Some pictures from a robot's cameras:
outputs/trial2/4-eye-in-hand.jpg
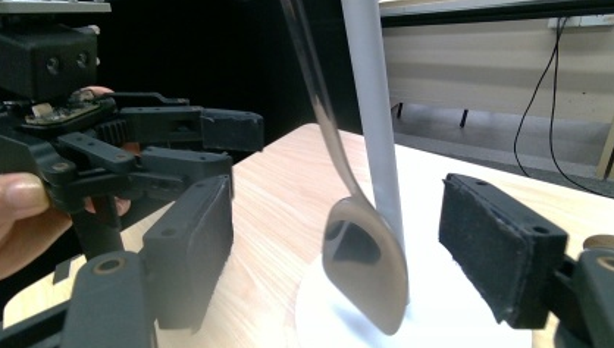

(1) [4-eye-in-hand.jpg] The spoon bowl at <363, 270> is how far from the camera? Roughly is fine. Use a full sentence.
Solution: The range from the camera to the spoon bowl at <363, 270> is 23 centimetres.
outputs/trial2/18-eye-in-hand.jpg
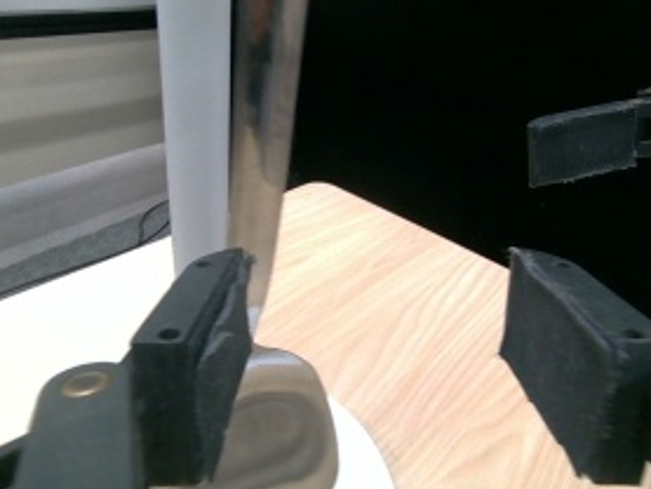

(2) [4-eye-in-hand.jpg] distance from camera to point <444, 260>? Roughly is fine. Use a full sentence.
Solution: The distance between the lens and point <444, 260> is 33 centimetres.
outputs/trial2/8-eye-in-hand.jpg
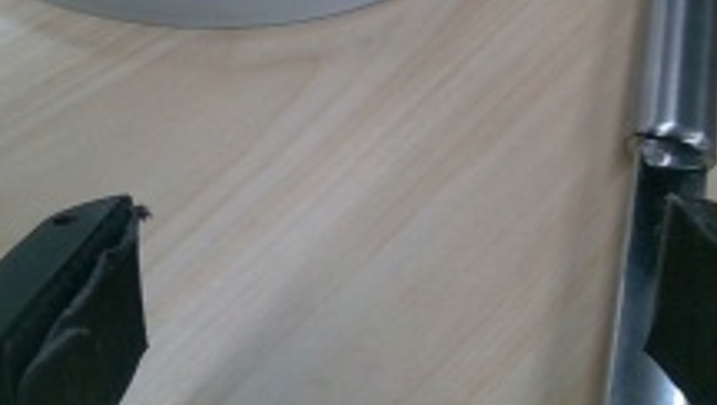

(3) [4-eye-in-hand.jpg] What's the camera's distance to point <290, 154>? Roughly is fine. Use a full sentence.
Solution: From the look of it, point <290, 154> is 63 centimetres from the camera.
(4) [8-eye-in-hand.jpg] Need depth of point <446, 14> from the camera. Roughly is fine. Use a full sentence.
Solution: Relative to the camera, point <446, 14> sits at a depth of 20 centimetres.
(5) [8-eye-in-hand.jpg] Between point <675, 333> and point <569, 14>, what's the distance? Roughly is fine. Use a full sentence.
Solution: The segment joining point <675, 333> and point <569, 14> has a length of 14 centimetres.
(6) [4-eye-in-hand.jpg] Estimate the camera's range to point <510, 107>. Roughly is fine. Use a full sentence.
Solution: The z-distance from the camera to point <510, 107> is 136 centimetres.
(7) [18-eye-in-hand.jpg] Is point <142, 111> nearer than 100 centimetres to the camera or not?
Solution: nope
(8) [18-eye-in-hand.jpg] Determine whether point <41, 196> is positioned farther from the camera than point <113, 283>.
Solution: yep
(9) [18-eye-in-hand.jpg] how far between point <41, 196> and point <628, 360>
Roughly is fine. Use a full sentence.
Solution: The estimated distance from point <628, 360> to point <41, 196> is 180 centimetres.
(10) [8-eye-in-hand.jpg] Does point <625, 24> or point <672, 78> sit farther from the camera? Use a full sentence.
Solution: Seen from the camera, of point <625, 24> and point <672, 78> the further one is point <625, 24>.
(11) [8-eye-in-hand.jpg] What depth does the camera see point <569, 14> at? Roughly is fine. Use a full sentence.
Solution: The z-distance from the camera to point <569, 14> is 21 centimetres.
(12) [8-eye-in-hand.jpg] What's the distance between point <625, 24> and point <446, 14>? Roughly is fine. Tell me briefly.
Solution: Straight-line distance, point <625, 24> to point <446, 14>: 5 centimetres.
